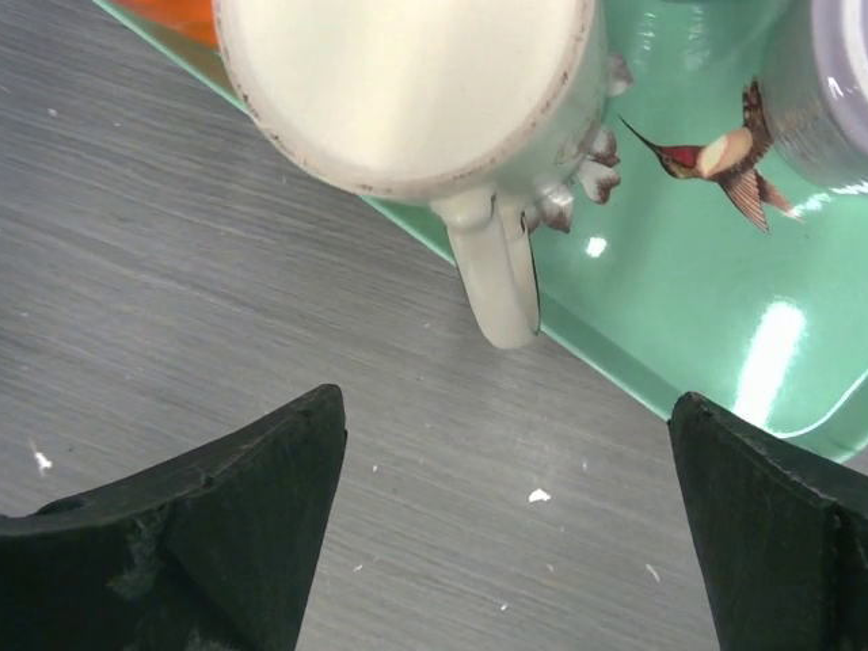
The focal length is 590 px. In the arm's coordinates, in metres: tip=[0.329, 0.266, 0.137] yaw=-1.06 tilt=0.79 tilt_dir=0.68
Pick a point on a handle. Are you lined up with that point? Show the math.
Handle: pixel (487, 231)
Where the gripper would land, going straight down: (554, 346)
Error right in the image ≈ -0.008 m
Error up in the image ≈ 0.045 m
Image right, in the arm's axes = (cos(yaw), sin(yaw)) = (cos(-1.06), sin(-1.06)) = (0.489, -0.872)
Image up, in the arm's axes = (-sin(yaw), cos(yaw)) = (0.872, 0.489)
Move = error right · image right + error up · image up = -0.008 · (0.489, -0.872) + 0.045 · (0.872, 0.489) = (0.035, 0.029) m
New position = tip + move = (0.329, 0.266) + (0.035, 0.029) = (0.364, 0.295) m
Length of the move = √(0.035² + 0.029²) = 0.045 m
Lined up (within 0.02 m)? 0.045 ≥ 0.02, so no
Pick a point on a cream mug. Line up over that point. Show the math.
Cream mug: pixel (426, 101)
Where the gripper would land, going straight down: (554, 346)
Error right in the image ≈ -0.021 m
Error up in the image ≈ 0.076 m
Image right, in the arm's axes = (cos(yaw), sin(yaw)) = (cos(-1.06), sin(-1.06)) = (0.489, -0.872)
Image up, in the arm's axes = (-sin(yaw), cos(yaw)) = (0.872, 0.489)
Move = error right · image right + error up · image up = -0.021 · (0.489, -0.872) + 0.076 · (0.872, 0.489) = (0.056, 0.055) m
New position = tip + move = (0.329, 0.266) + (0.056, 0.055) = (0.385, 0.321) m
Length of the move = √(0.056² + 0.055²) = 0.078 m
Lined up before moving (within 0.02 m)? 0.078 ≥ 0.02, so no
